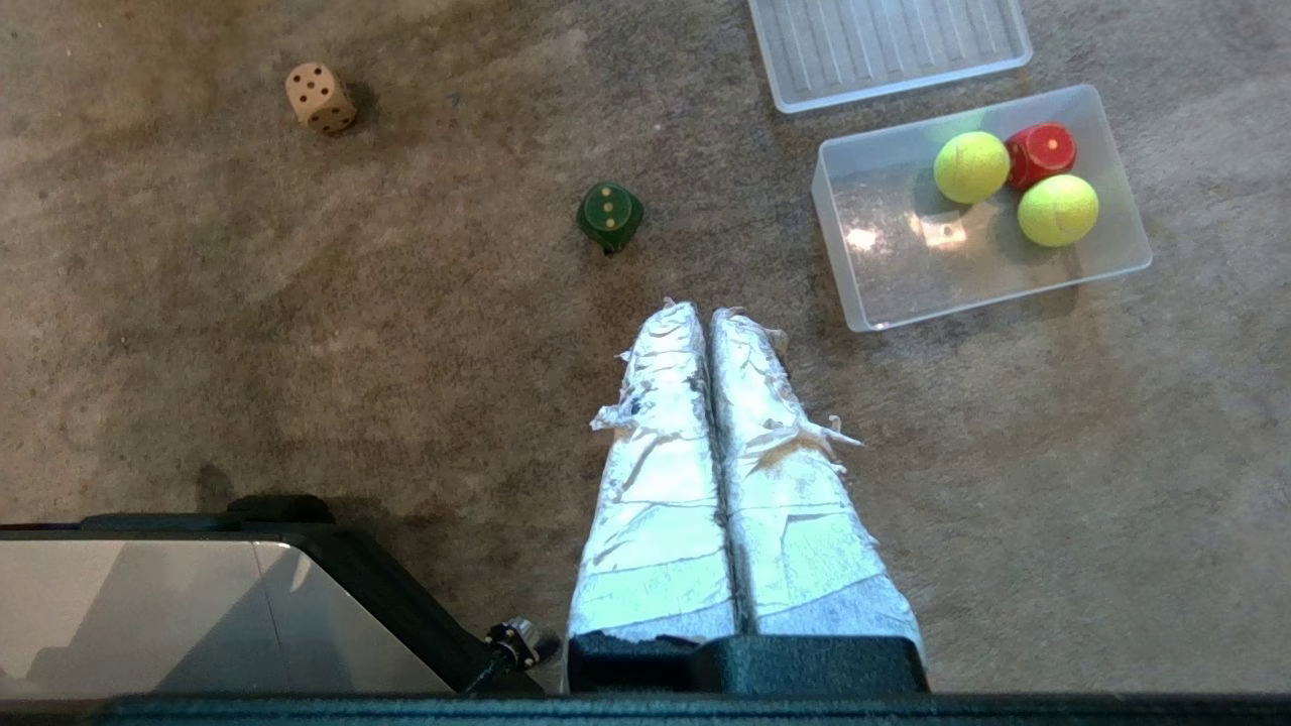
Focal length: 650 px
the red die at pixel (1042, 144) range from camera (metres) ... 0.623
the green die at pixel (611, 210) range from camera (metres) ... 0.615
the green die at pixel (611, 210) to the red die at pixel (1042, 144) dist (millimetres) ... 421
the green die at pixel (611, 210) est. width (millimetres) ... 56
